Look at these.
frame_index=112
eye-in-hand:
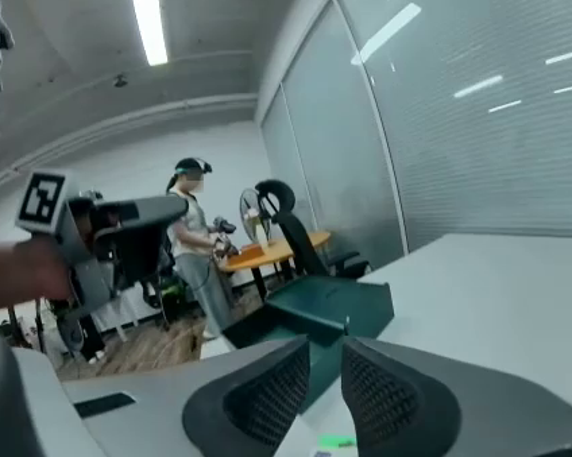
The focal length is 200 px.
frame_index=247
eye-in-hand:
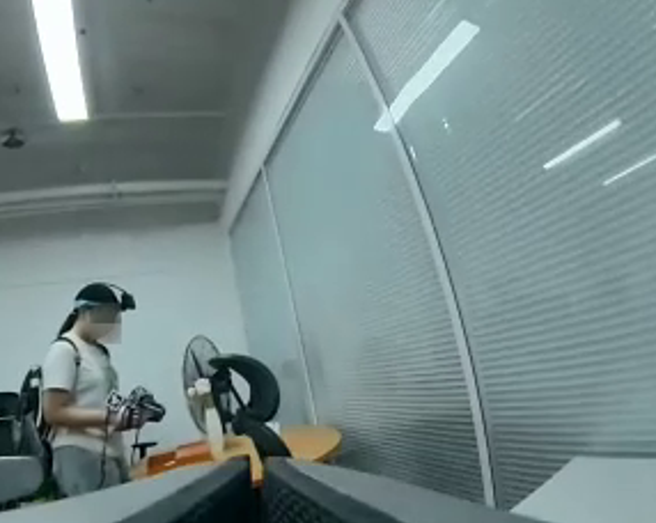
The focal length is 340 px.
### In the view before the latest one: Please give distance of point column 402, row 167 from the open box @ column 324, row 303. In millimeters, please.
They're about 916 millimetres apart.

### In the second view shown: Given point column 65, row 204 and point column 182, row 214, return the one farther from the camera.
My answer is point column 182, row 214.

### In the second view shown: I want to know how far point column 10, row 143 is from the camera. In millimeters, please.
Maybe 1860 millimetres.

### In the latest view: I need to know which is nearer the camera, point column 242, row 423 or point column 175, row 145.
Going with point column 242, row 423.

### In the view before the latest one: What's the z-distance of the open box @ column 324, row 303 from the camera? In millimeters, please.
It's roughly 373 millimetres from the lens.

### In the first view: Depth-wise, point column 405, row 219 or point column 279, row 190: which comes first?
Point column 279, row 190 sits closer.

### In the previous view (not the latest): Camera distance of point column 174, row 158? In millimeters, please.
3079 millimetres from the camera.

